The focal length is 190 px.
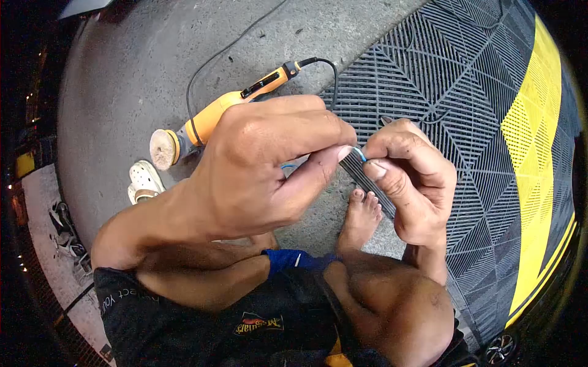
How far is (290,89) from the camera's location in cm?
40.2

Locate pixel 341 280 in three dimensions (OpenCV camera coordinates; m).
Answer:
(0.072, 0.170, 0.278)

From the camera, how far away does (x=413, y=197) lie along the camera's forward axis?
11.3 cm

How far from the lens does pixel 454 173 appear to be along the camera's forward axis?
10.4 cm

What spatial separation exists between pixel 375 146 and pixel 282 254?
1.226 feet

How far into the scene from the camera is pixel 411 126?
0.365ft

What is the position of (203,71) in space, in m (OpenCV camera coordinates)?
(-0.265, -0.301, 0.418)

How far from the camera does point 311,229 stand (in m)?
0.50

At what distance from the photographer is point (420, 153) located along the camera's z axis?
0.329ft

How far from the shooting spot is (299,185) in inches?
4.11

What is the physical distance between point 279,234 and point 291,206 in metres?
0.45

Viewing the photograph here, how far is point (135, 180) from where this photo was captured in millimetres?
499

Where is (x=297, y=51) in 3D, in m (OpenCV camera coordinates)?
(-0.002, -0.301, 0.372)

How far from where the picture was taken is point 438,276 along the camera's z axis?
189mm
